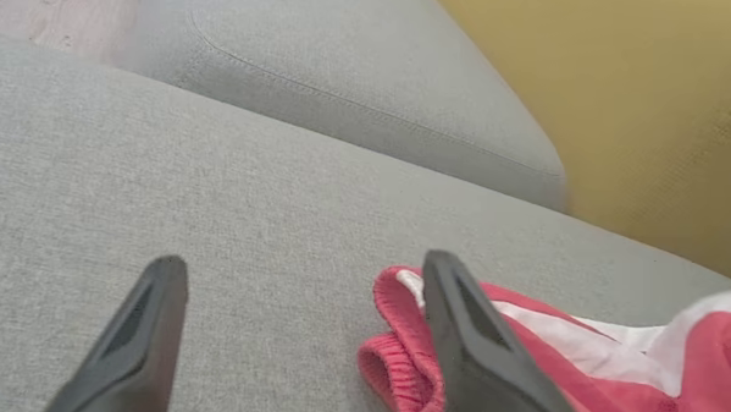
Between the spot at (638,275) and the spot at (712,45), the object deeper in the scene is the spot at (712,45).
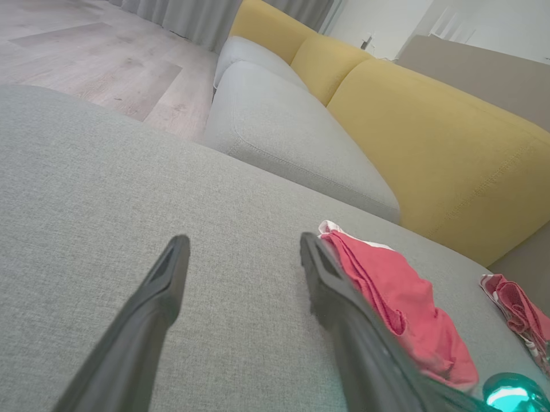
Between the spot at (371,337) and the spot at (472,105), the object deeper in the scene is the spot at (472,105).
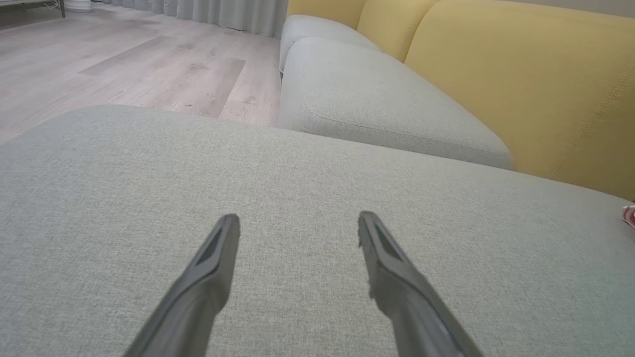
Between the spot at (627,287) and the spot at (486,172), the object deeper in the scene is the spot at (486,172).
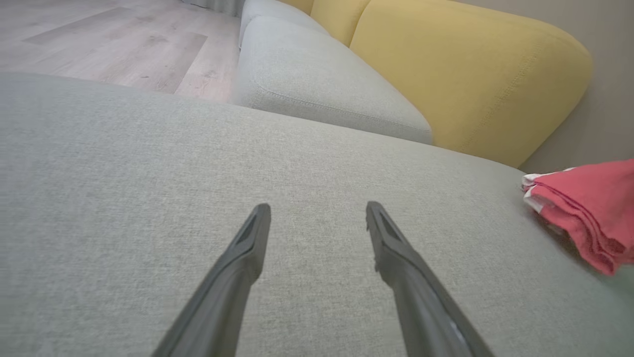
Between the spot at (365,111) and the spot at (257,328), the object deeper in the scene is the spot at (365,111).
